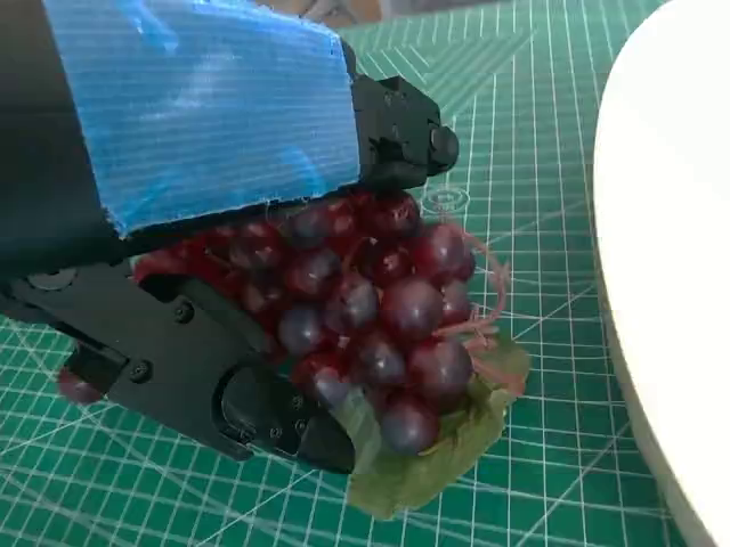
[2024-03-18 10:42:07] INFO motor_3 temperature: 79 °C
- If you measured from the camera, how much farther would the spot at pixel 354,37 be than the spot at pixel 530,508? Roughly is fine. Write numbers in words.
- two hundred ten millimetres
- how far the spot at pixel 46,385 from the green leaf at 434,455
Roughly is fine. Write numbers in words.
- one hundred sixty-five millimetres
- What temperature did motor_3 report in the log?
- 79 °C
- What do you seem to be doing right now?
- I seem to be reaching for or picking up a bunch of fruit.
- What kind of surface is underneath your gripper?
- A green cutting mat with white grid lines
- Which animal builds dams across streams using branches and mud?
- The beaver
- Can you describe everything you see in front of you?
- A black gripper with blue tape on it is over a bunch of dark red grapes, with a green leaf beneath part of the bunch. A round white object, probably a plate, fills much of the right side. Everything rests on a green mat marked with white lines.
